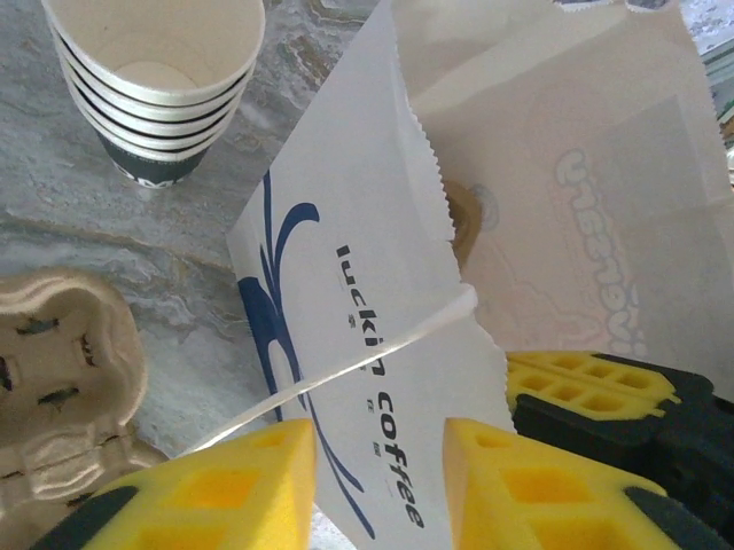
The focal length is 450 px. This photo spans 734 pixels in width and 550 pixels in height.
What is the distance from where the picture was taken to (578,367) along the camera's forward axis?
0.530 ft

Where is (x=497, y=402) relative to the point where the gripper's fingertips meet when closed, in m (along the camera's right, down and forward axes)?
(0.029, -0.004, 0.017)

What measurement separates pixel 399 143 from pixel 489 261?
173 mm

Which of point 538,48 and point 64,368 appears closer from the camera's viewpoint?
point 538,48

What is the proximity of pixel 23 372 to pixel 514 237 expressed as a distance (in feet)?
1.015

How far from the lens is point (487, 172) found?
25.2cm

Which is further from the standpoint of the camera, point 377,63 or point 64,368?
point 64,368

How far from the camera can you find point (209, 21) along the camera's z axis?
0.794 feet

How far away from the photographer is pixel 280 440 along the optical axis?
0.079 m

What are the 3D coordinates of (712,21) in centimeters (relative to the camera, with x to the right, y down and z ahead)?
(50.8, -38.0, 66.6)

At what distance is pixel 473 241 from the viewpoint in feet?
0.914

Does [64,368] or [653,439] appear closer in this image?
[653,439]

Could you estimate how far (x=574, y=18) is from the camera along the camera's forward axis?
16.0 centimetres

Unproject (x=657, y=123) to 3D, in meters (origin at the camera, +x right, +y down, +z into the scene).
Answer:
(0.113, -0.060, 0.176)

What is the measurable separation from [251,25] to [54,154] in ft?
0.664

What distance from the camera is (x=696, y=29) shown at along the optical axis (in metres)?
0.683

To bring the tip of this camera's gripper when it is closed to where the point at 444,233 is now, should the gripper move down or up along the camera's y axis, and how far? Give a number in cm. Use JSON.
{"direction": "up", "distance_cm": 4.5}

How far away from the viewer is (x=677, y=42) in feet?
0.517

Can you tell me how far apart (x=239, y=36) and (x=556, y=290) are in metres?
0.211

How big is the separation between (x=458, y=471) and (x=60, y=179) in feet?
1.167

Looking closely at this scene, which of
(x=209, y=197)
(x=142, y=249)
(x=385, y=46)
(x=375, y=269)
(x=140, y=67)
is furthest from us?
(x=209, y=197)

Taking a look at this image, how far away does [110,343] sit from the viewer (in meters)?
0.267

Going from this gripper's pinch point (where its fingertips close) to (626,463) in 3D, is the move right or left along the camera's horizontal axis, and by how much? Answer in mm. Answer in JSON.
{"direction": "right", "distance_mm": 65}

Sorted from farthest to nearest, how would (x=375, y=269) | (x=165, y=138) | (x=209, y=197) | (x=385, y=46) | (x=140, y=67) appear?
(x=209, y=197) > (x=140, y=67) > (x=165, y=138) > (x=375, y=269) > (x=385, y=46)

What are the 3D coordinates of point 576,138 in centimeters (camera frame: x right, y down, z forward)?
(9.2, -6.2, 20.2)

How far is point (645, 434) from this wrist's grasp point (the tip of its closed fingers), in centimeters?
7.5

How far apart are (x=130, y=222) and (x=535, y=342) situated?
0.296 metres
